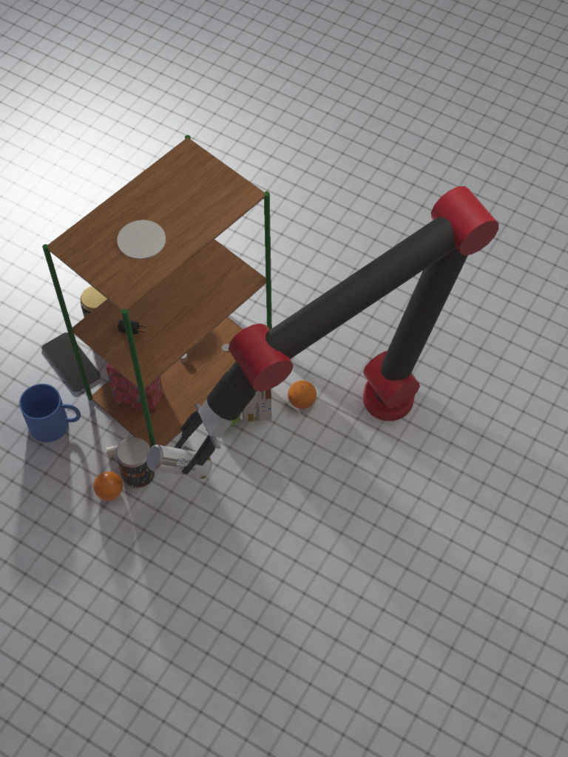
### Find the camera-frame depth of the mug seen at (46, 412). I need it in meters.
The distance from the camera to the mug seen at (46, 412) is 2.57 meters.

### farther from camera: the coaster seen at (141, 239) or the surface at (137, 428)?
Between the coaster seen at (141, 239) and the surface at (137, 428), the more distant from the lens is the surface at (137, 428).

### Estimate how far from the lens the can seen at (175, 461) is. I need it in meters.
Relative to the camera, the can seen at (175, 461) sits at a depth of 2.25 meters.

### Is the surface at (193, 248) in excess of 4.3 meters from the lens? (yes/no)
no

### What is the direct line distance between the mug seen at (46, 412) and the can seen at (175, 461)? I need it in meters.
Between the mug seen at (46, 412) and the can seen at (175, 461), the distance is 0.47 meters.

